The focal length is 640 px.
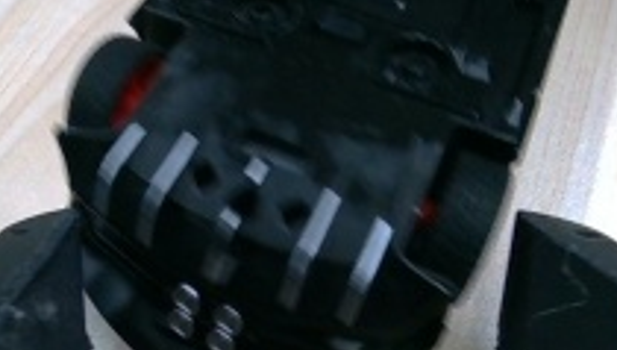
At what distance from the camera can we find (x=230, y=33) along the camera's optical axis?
93 millimetres

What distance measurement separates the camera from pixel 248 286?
7.9cm

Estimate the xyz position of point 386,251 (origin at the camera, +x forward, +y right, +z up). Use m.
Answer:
(0.077, 0.009, -0.009)

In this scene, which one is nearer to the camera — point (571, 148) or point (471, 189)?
point (471, 189)

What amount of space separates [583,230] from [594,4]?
0.091 m

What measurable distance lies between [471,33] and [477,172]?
0.074 feet

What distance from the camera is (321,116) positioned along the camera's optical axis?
8.6 cm

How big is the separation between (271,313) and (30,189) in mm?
80

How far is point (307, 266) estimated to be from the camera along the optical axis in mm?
76

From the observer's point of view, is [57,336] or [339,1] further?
[339,1]

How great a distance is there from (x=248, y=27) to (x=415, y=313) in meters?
0.046

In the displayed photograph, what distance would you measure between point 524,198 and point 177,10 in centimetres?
7.7

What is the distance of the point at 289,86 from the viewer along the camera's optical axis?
8.8 centimetres

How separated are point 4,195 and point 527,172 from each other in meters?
0.111

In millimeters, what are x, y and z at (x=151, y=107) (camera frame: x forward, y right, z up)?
(86, -21, 9)

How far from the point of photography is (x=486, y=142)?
0.286 feet

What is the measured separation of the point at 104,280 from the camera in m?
0.088

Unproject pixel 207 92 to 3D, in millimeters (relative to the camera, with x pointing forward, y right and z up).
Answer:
(87, -14, 11)

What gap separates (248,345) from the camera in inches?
3.28

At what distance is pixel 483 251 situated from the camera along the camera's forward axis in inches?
3.16

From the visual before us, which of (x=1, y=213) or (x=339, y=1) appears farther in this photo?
(x=1, y=213)

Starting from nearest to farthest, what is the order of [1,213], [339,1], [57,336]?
[57,336] < [339,1] < [1,213]

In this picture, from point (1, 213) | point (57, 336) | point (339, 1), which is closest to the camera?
point (57, 336)
